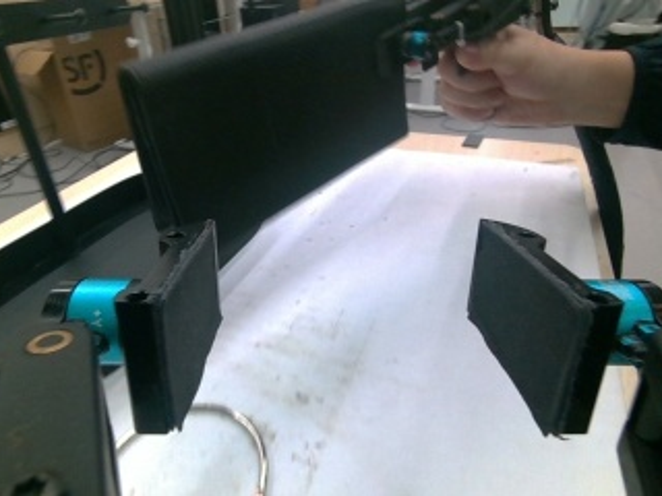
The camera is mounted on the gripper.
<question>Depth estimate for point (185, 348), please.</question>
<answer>approx. 8.1 centimeters</answer>
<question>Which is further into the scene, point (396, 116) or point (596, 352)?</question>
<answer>point (396, 116)</answer>
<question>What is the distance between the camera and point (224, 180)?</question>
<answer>approx. 23.5 centimeters</answer>
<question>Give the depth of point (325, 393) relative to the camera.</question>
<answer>approx. 25.5 centimeters</answer>
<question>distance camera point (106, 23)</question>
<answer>approx. 35.4 centimeters</answer>
